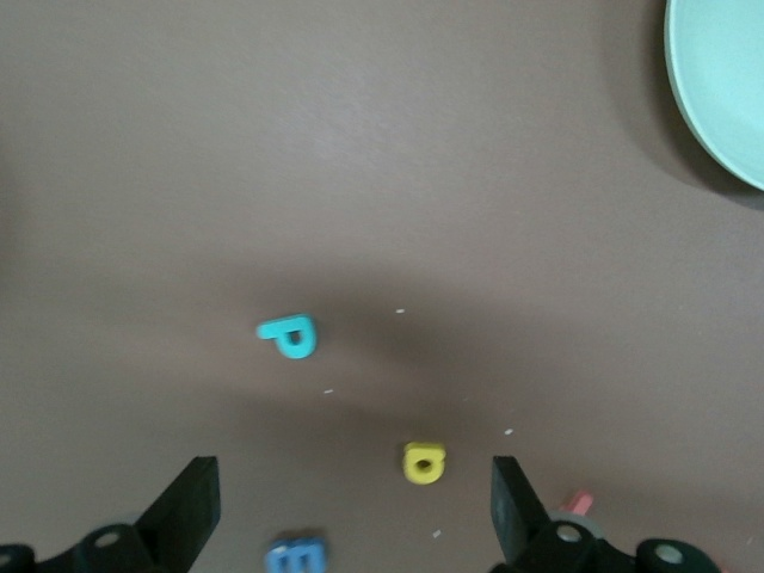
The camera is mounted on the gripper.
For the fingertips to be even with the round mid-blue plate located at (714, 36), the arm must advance 4.4 inches.
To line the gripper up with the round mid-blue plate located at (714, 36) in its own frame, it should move 7.7 inches to the right and 7.8 inches up.
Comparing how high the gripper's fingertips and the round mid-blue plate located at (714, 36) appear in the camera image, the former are lower.
